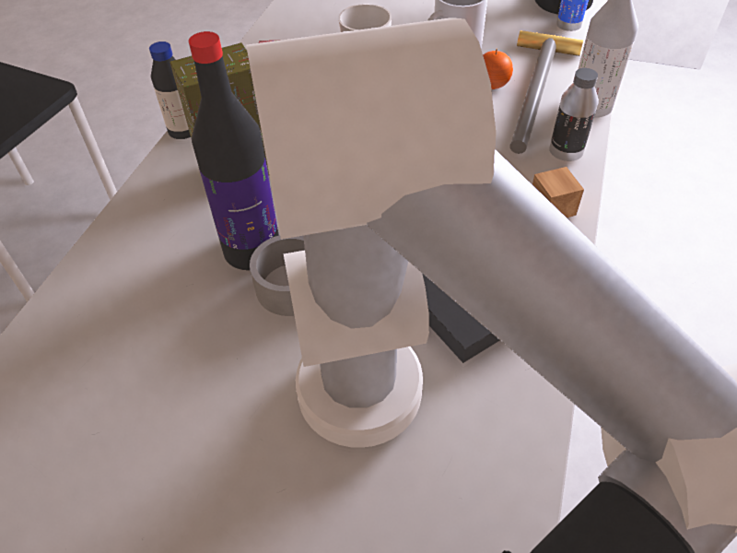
Of the hammer seen at [538, 79] and the cube seen at [560, 190], the camera is farther from the hammer.
From where the picture was taken, point [97, 485] is about 66.5 cm away.
Comparing how far point [489, 60] and the bottle seen at [230, 158] are from the camera, the nearer is the bottle seen at [230, 158].
Looking through the camera, point [293, 254] is about 58.0 cm away.
Between point [207, 151] and point [2, 224], the nearer to the camera turns out to be point [207, 151].
The distance of the cube seen at [560, 190] from point [233, 328] is about 45.5 cm.
The depth at point [325, 239] is 41.4 cm.
